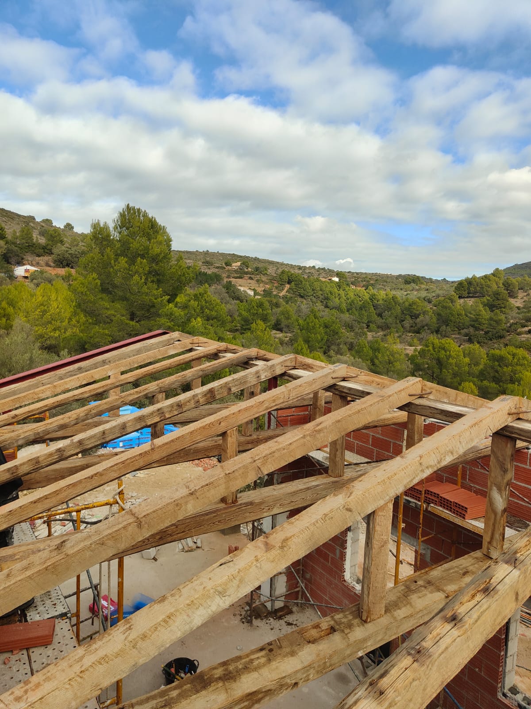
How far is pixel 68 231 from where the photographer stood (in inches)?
2645

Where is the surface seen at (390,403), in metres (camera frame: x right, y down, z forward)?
(0.80, 0.32, 2.81)

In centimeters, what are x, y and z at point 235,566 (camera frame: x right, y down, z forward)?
(-11, 77, 159)

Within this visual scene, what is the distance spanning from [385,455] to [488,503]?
3.85 meters

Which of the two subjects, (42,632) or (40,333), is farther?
(40,333)

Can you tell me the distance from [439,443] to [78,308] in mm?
16216

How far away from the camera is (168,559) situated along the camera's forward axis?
30.9ft

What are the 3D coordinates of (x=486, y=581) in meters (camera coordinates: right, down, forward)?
(0.90, 0.93, 1.78)

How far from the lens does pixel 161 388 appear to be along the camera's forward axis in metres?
4.60

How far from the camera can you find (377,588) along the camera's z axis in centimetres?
212

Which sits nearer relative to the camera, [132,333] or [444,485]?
[444,485]

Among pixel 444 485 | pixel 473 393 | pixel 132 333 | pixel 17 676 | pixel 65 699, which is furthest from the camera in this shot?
pixel 473 393

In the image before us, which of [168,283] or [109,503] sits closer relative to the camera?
[109,503]

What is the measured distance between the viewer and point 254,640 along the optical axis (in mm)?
7090

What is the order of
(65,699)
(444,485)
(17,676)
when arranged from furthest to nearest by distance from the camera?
(444,485) > (17,676) > (65,699)

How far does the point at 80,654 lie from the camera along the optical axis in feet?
4.43

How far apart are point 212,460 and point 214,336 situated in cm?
481

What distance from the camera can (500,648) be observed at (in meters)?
4.64

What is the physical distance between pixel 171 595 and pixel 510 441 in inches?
83.5

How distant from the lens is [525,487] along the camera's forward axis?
4738 mm

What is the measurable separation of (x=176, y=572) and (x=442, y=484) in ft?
19.7

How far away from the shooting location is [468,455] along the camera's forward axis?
13.1 ft

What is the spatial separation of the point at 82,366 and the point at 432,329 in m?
37.5
